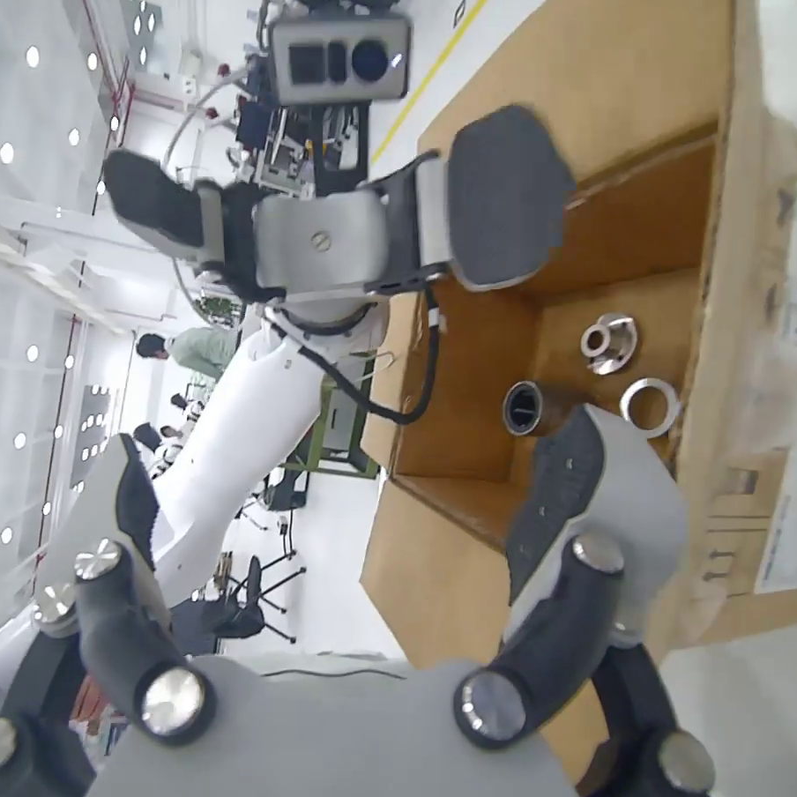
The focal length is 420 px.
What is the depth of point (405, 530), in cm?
40.3
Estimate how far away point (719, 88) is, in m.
0.157
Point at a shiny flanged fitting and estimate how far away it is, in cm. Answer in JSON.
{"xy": [607, 342], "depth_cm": 37.1}
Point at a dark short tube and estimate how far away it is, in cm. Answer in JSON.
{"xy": [525, 406], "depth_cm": 42.1}
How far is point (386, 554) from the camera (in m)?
0.428
